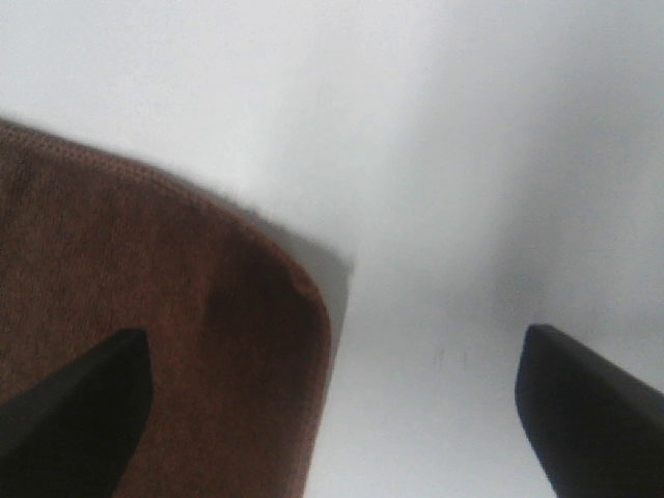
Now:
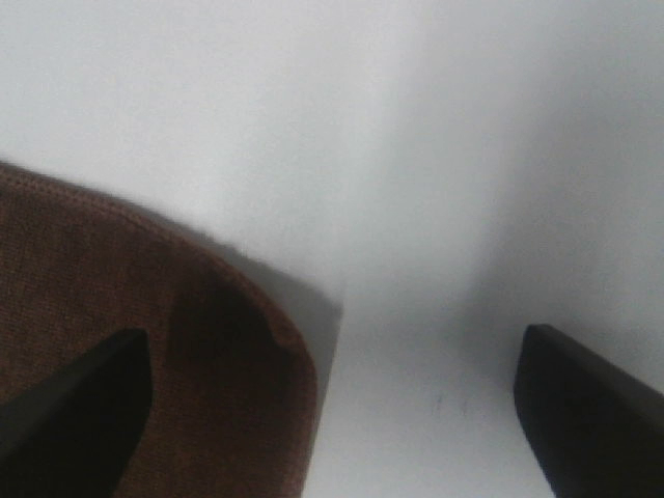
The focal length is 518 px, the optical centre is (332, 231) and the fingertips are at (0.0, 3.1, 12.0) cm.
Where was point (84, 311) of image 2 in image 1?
[118, 270]
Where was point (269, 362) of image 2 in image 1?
[288, 313]
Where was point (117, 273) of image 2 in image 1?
[149, 234]
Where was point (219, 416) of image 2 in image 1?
[241, 366]
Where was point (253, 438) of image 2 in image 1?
[272, 387]
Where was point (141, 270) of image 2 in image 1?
[171, 231]
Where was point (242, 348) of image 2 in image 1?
[264, 300]
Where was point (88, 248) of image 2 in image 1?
[123, 211]
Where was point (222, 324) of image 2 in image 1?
[247, 279]
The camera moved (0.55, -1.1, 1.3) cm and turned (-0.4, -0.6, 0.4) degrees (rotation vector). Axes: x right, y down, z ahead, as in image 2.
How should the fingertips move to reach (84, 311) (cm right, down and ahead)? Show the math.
Same point in image 1: (118, 270)
Lens distortion: small
With the camera's turn undone = (118, 270) rotated by (0.4, 0.6, -0.4) degrees = (125, 268)
Disparity in y = 268 - 311 = -43 px
Pixels from centre = 268 - 231 = 37 px
Depth = (focal length · move down - pixels from centre · move ahead) / disparity = (518 · (-1.1) - 37 · 1.3) / (-43) = (-569.8 - 48.1) / (-43) = -617.9 / (-43) = 14.4 cm
Right of the camera = (x - centre x) · depth / focal length = (84 - 332) · 14.4 / 518 = -6.9 cm
Down from the camera = (y - centre y) · depth / focal length = (311 - 231) · 14.4 / 518 = 2.2 cm
Offset = (right, down, depth) - fingertips = (-6.9, 2.2, 14.4) - (0.0, 3.1, 12.0) = (-6.9, -0.9, 2.4) cm
Between the fingers? no
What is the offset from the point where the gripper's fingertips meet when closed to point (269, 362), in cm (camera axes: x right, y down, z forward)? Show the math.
Same point in image 1: (288, 313)
Lens distortion: small
With the camera's turn undone = (288, 313) rotated by (0.4, 0.6, -0.4) degrees = (294, 310)
Disparity in y = 310 - 362 = -52 px
Pixels from centre = 310 - 231 = 79 px
Depth = (focal length · move down - pixels from centre · move ahead) / disparity = (518 · (-1.1) - 79 · 1.3) / (-52) = (-569.8 - 102.7) / (-52) = -672.5 / (-52) = 12.9 cm
Right of the camera = (x - centre x) · depth / focal length = (269 - 332) · 12.9 / 518 = -1.6 cm
Down from the camera = (y - centre y) · depth / focal length = (362 - 231) · 12.9 / 518 = 3.3 cm
Offset = (right, down, depth) - fingertips = (-1.6, 3.3, 12.9) - (0.0, 3.1, 12.0) = (-1.6, 0.2, 0.9) cm
Between the fingers? maybe
